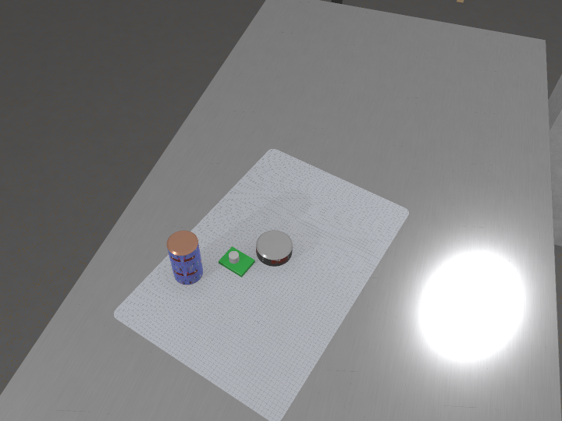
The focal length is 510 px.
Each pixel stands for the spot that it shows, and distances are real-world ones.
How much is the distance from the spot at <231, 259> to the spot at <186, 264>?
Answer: approximately 120 millimeters
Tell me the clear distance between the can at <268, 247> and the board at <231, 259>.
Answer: approximately 10 millimeters
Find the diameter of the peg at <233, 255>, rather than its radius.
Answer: approximately 23 millimeters
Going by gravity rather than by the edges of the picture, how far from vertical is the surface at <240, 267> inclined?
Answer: approximately 89 degrees
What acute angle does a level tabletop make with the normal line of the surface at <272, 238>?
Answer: approximately 90 degrees
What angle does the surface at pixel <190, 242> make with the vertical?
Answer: approximately 90 degrees
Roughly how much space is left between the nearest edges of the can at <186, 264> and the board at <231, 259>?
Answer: approximately 39 millimeters
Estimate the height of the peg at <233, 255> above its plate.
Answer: approximately 18 millimeters
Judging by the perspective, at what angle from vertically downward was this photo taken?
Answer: approximately 40 degrees
